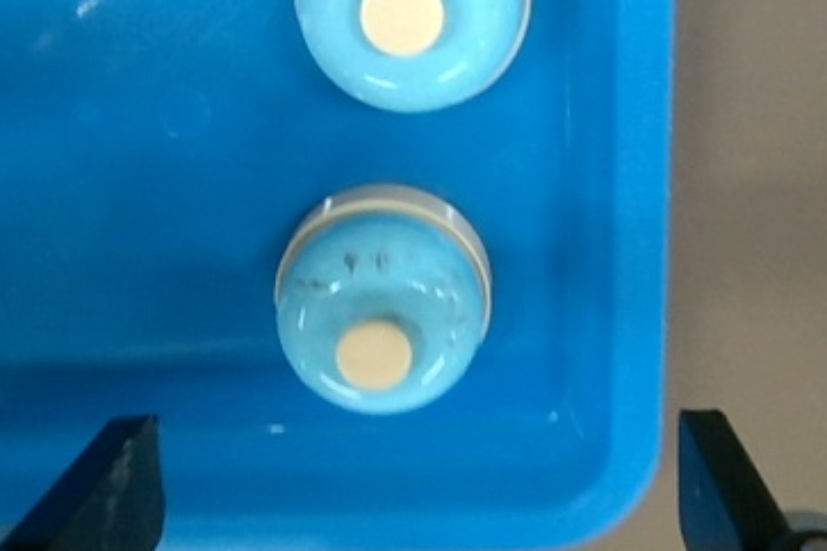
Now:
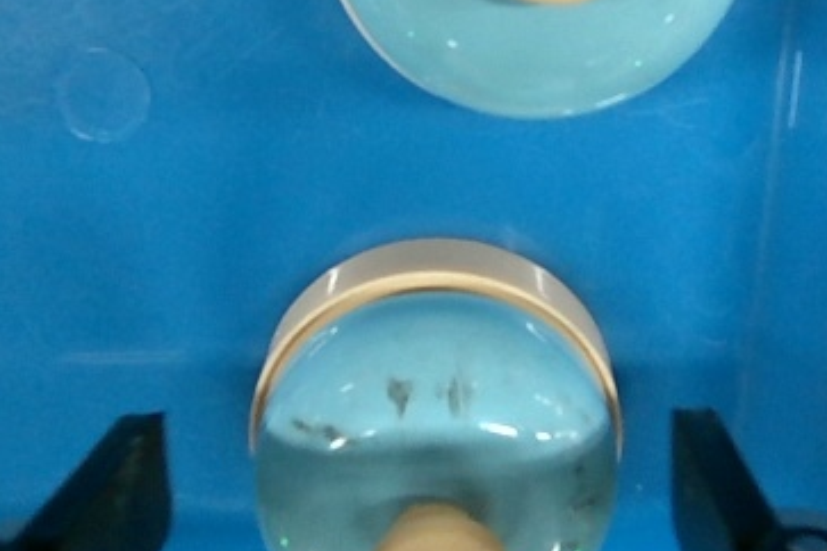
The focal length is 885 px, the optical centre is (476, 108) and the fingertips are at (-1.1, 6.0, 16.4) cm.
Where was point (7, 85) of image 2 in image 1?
[132, 107]
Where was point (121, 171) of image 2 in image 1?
[196, 153]
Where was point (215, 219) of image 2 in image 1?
[252, 177]
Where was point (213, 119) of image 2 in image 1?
[247, 121]
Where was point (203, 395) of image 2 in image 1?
[249, 282]
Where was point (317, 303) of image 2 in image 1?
[311, 221]
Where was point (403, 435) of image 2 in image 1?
[354, 283]
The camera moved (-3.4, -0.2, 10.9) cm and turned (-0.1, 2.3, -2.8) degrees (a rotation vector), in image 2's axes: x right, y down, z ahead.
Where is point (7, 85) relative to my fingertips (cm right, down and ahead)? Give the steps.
Same point in image 1: (132, 107)
Lens distortion: small
Without the rotation = (132, 107) rotated by (0.1, -2.3, 2.8) degrees = (91, 87)
Shift in x = 91 - 7 = 84 px
Pixels from centre = 91 - 476 = -385 px
Depth = (focal length * move right - pixels from centre * move ahead) / shift = (885 * (-3.4) - (-385) * 10.9) / 84 = (-3009 - (-4196.5)) / 84 = 1187.5 / 84 = 14.1 cm
Right of the camera = (x - centre x) * depth / focal length = (7 - 476) * 14.1 / 885 = -7.5 cm
Down from the camera = (y - centre y) * depth / focal length = (85 - 108) * 14.1 / 885 = -0.4 cm
Offset = (right, down, depth) - fingertips = (-7.5, -0.4, 14.1) - (-1.1, 6.0, 16.4) = (-6.4, -6.4, -2.3) cm
Between the fingers? no
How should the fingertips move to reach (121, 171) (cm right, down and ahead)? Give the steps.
Same point in image 1: (196, 153)
Lens distortion: small
Without the rotation = (196, 153) rotated by (0.1, -2.3, 2.8) degrees = (155, 137)
Shift in x = 155 - 121 = 34 px
Pixels from centre = 155 - 476 = -321 px
Depth = (focal length * move right - pixels from centre * move ahead) / shift = (885 * (-3.4) - (-321) * 10.9) / 34 = (-3009 - (-3498.9)) / 34 = 489.9 / 34 = 14.4 cm
Right of the camera = (x - centre x) * depth / focal length = (121 - 476) * 14.4 / 885 = -5.8 cm
Down from the camera = (y - centre y) * depth / focal length = (171 - 108) * 14.4 / 885 = 1.0 cm
Offset = (right, down, depth) - fingertips = (-5.8, 1.0, 14.4) - (-1.1, 6.0, 16.4) = (-4.7, -5.0, -2.0) cm
Between the fingers? no
